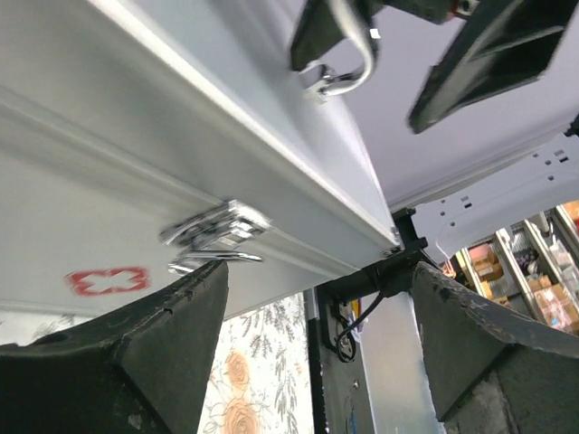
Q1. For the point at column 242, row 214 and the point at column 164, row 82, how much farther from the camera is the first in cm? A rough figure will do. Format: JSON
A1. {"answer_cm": 5}

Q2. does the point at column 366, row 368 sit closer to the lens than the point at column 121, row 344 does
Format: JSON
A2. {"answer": false}

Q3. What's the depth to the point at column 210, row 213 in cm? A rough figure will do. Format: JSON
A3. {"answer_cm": 15}

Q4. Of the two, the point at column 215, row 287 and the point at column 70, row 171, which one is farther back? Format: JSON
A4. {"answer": "point at column 215, row 287"}

